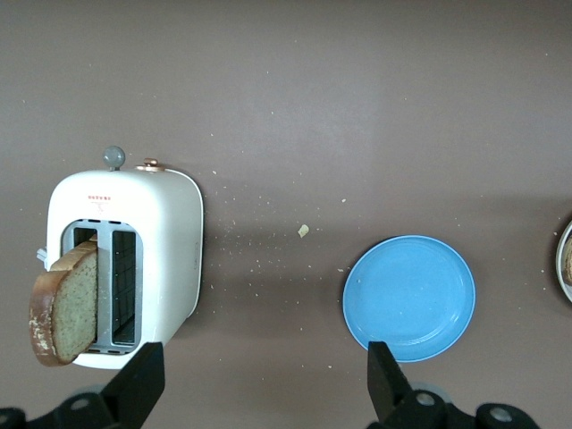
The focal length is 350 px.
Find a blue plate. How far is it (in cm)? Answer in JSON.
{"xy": [409, 290], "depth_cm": 52.9}
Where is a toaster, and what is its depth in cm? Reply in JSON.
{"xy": [141, 210], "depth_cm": 35.9}
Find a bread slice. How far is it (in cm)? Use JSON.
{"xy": [64, 294], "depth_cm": 31.8}
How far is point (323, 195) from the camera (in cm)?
51.7
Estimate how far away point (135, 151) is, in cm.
50.9
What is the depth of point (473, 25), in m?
0.483
